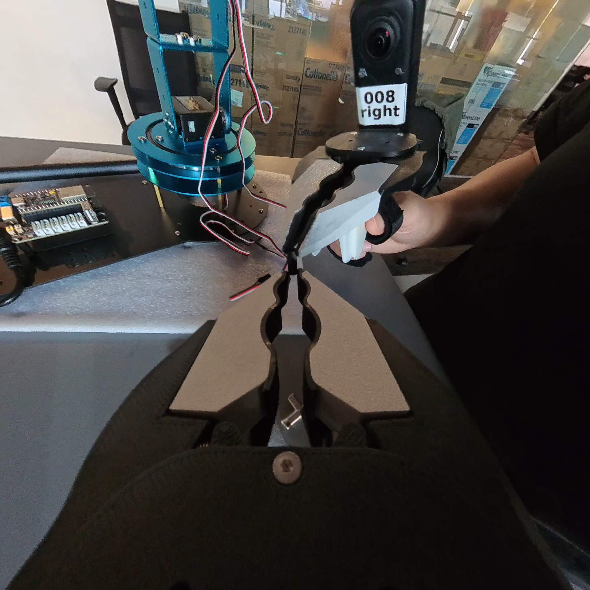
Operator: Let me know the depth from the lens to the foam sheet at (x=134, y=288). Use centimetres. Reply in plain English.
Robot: Along the camera's viewing axis, the foam sheet at (x=134, y=288) is 22.2 centimetres out.
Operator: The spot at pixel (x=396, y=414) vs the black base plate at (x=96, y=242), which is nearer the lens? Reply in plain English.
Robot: For the spot at pixel (x=396, y=414) versus the black base plate at (x=96, y=242), closer to the camera is the spot at pixel (x=396, y=414).
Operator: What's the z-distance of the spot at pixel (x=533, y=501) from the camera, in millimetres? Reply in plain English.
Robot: From the viewpoint of this photo, the spot at pixel (x=533, y=501) is 177 millimetres away.
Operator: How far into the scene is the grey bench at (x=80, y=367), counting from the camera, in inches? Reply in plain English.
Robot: The estimated depth of the grey bench at (x=80, y=367) from the camera is 7.1 inches.
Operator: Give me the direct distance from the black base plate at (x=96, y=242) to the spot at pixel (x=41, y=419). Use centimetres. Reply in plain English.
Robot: A string stretched from the black base plate at (x=96, y=242) to the spot at pixel (x=41, y=419) would measure 15.5 centimetres.
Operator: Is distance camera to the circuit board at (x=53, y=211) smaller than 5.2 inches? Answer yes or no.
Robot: No.
